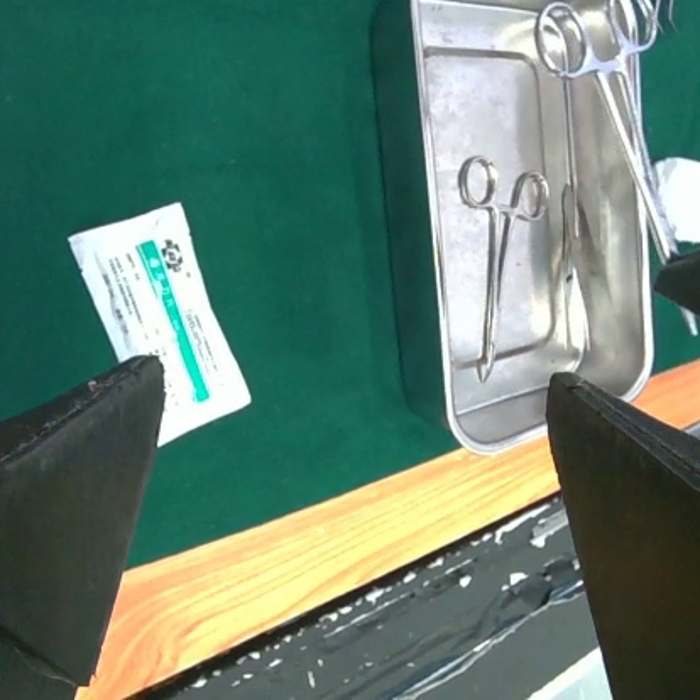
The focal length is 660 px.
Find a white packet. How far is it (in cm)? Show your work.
Location: (136, 261)
Opposite edges: (124, 222), (197, 424)
Apparent size = sqrt((197 - 124)**2 + (424 - 222)**2) = 215 px
Real size ~ 9.1 cm
Depth = focal length * real size / apparent size = 660 * 9.1 / 215 = 27.9 cm
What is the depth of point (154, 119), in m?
0.271
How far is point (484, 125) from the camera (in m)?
0.368
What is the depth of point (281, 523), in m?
0.316
